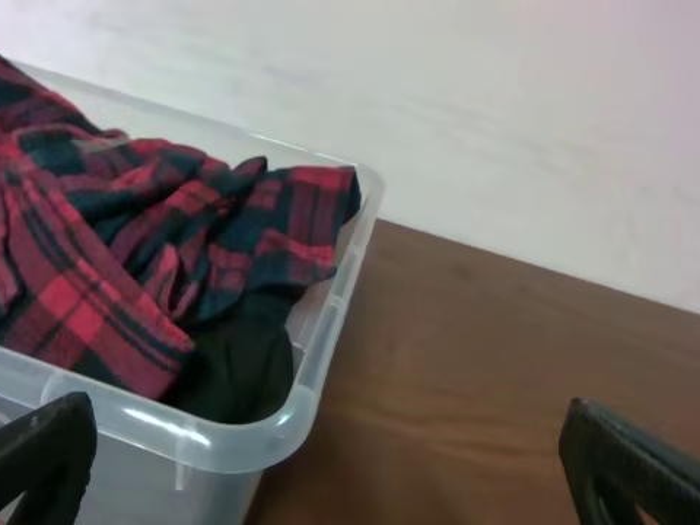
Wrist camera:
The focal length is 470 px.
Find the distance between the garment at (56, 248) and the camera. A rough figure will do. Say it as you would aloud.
twenty centimetres
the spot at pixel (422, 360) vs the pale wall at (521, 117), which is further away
the pale wall at (521, 117)
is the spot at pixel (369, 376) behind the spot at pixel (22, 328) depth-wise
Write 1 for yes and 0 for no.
1
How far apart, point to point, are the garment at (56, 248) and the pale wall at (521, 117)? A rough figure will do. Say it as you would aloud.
fifty-one centimetres
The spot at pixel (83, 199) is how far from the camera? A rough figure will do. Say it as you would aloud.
twenty-two centimetres
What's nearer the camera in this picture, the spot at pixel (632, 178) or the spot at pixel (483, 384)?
the spot at pixel (483, 384)
